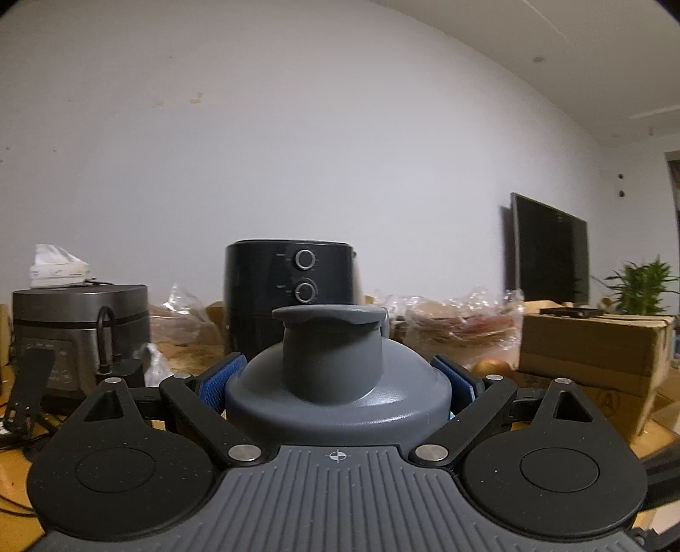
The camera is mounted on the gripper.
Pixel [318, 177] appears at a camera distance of 103.6 cm.
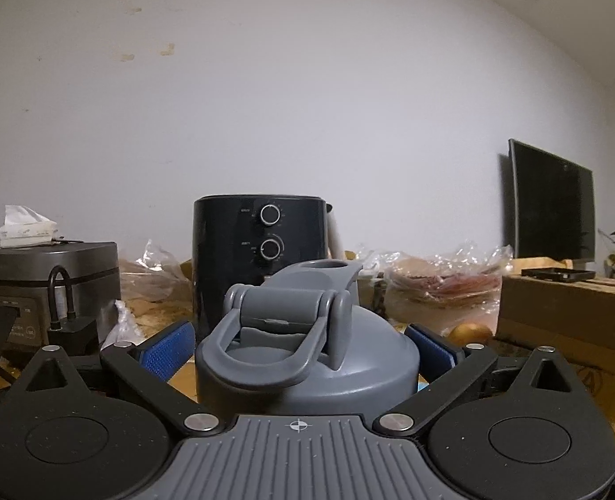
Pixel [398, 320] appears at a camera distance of 64.3 cm.
